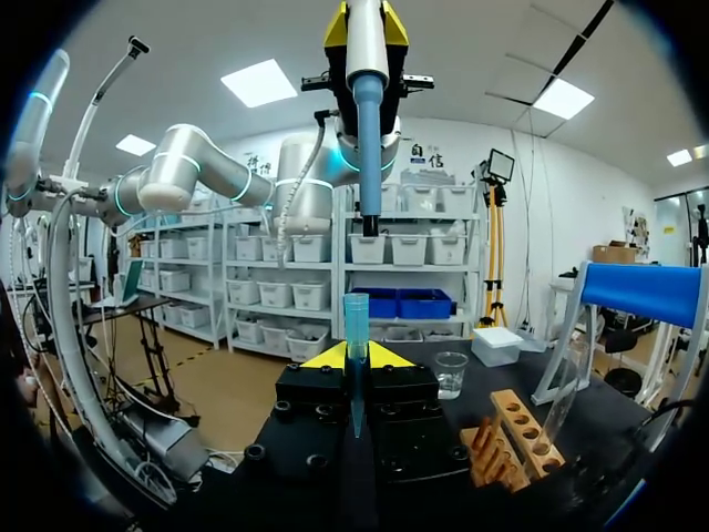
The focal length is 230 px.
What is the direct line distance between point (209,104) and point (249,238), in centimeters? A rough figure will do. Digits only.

166

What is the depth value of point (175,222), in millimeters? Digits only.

2558

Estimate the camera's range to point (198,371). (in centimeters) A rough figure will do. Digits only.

152

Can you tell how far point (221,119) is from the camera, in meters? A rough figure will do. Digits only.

2.11

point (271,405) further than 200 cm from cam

nope

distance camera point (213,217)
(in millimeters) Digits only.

2098

